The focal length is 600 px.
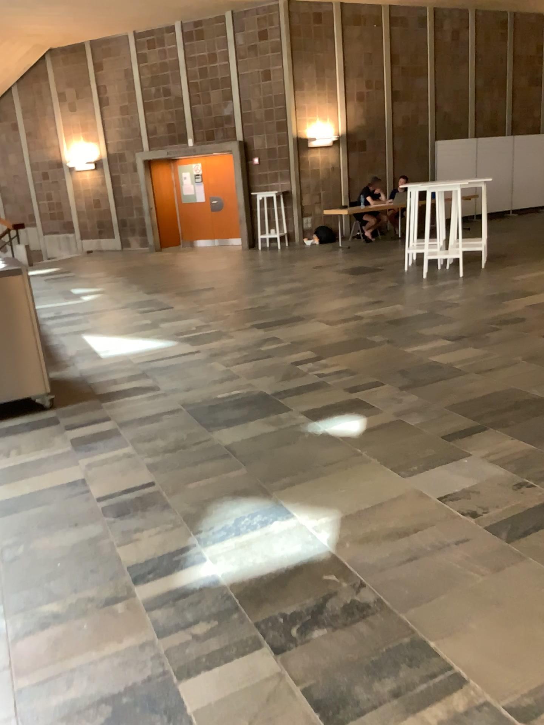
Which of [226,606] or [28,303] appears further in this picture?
[28,303]

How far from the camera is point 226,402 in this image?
4141 millimetres

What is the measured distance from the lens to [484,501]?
265 cm

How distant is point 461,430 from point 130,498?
1830 millimetres

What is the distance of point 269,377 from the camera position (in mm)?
4562

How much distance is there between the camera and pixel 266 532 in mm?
2584

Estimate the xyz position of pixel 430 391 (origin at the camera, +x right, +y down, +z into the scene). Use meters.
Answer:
(1.06, 0.24, 4.01)

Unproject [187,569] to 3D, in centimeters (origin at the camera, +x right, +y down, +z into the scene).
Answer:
(-33, 85, 238)

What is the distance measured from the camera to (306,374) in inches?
179

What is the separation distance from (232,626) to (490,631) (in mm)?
845

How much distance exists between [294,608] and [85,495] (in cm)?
139

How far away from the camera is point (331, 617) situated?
2.06 metres

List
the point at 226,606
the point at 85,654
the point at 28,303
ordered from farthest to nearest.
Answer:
1. the point at 28,303
2. the point at 226,606
3. the point at 85,654

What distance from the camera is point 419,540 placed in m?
2.43

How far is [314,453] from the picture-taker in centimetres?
330

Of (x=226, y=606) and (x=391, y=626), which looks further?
(x=226, y=606)

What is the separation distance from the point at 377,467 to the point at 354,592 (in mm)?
975

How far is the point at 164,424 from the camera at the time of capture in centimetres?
385

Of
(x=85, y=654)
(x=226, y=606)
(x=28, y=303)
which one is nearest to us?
(x=85, y=654)

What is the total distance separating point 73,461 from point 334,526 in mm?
1639

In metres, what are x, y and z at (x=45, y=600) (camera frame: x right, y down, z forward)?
(-0.85, 0.93, 2.27)

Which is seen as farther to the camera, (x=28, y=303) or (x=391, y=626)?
(x=28, y=303)

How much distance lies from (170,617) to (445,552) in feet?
3.50
